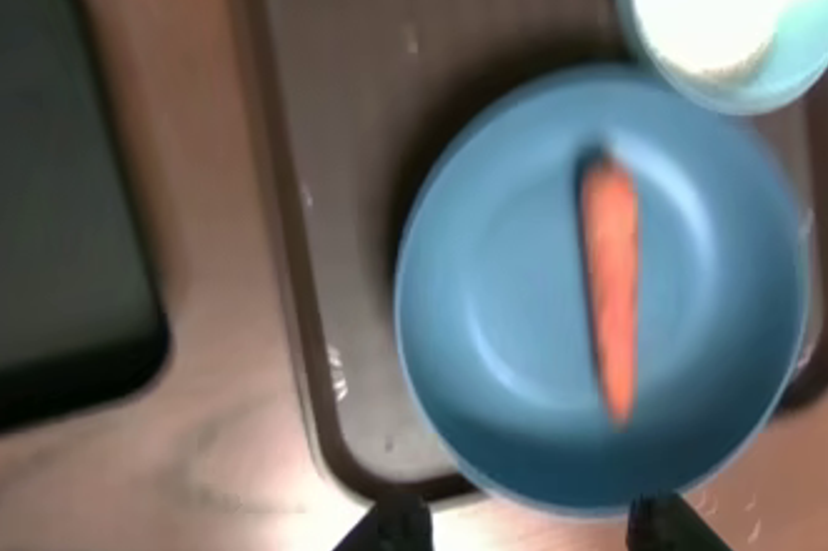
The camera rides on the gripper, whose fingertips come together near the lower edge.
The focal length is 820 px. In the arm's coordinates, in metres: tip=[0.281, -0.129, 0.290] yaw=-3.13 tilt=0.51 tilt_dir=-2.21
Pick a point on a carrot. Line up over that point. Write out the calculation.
Carrot: at (609, 206)
Where the gripper would land: (314, 281)
Gap right in the picture: about 0.134 m
Gap up in the picture: about 0.035 m
Picture right, in the arm's axes = (cos(yaw), sin(yaw)) = (cos(-3.13), sin(-3.13)) = (-1.000, -0.012)
Picture up, in the arm's axes = (-sin(yaw), cos(yaw)) = (0.012, -1.000)
Move = gap right * picture right + gap up * picture up = 0.134 * (-1.000, -0.012) + 0.035 * (0.012, -1.000) = (-0.134, -0.037) m
Goal = tip + move = (0.281, -0.129) + (-0.134, -0.037) = (0.147, -0.166) m
Length of the move = sqrt((-0.134)^2 + (-0.037)^2) = 0.139 m
Lined up before the move (within 0.02 m)? 0.139 >= 0.02, so no
